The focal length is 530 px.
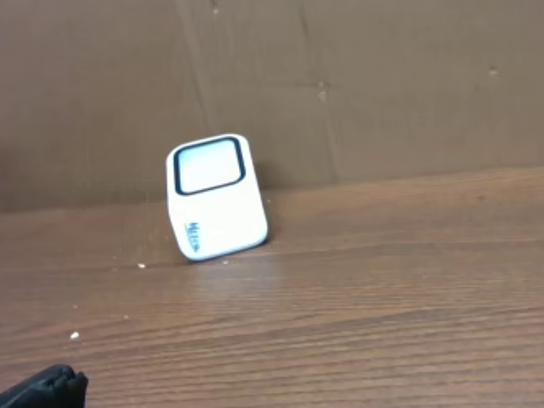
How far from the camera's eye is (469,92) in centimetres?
56.0

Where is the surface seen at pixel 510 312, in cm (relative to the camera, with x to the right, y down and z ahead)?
(17.4, 8.0, 36.6)

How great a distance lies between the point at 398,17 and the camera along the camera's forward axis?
55.0cm

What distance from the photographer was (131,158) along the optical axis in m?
0.745

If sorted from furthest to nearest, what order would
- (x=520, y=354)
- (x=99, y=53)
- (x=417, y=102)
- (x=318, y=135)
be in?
(x=99, y=53), (x=318, y=135), (x=417, y=102), (x=520, y=354)

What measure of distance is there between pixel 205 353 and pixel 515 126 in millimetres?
404

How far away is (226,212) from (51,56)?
1.125 ft

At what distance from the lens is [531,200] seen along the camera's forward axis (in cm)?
50.3

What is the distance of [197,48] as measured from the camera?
641mm

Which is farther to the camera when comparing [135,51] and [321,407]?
[135,51]

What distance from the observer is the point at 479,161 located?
59.2 cm

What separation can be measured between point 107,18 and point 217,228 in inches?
11.89

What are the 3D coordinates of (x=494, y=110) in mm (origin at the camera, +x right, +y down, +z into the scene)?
(247, -104, 560)

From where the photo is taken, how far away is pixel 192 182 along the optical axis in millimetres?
563

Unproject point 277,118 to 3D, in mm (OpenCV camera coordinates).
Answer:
(9, -103, 650)

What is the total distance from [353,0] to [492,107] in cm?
19.1

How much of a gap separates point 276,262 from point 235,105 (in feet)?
0.755

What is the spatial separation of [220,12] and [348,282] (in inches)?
13.57

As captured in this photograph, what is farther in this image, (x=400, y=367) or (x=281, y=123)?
(x=281, y=123)

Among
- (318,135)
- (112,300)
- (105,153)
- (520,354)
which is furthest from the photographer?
(105,153)

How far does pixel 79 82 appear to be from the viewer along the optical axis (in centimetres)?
71.6

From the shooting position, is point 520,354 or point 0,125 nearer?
point 520,354

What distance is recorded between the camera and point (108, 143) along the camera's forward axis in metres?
0.745
